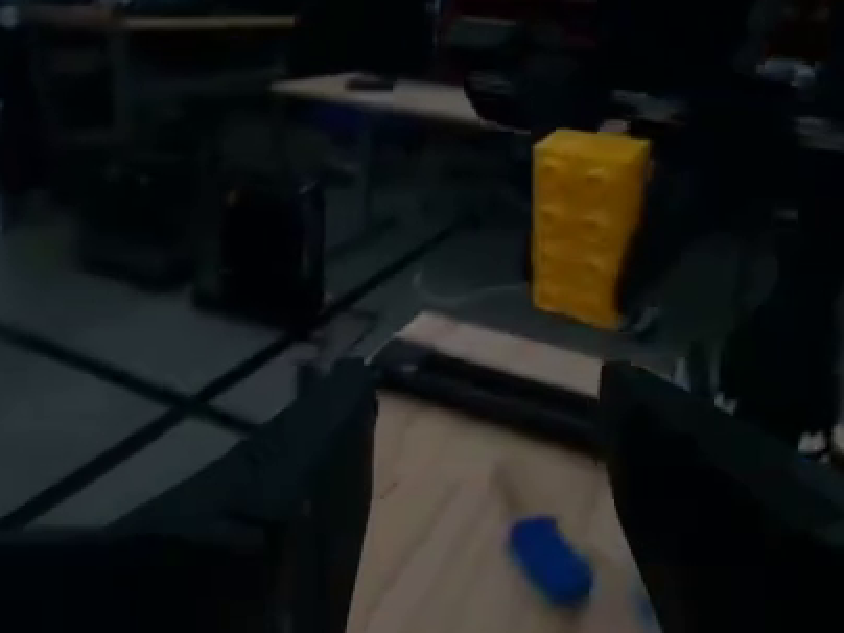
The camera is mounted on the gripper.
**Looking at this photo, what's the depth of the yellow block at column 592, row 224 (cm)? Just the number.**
21.7

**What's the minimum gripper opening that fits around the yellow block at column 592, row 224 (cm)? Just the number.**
3.6

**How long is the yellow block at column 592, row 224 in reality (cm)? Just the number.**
6.4

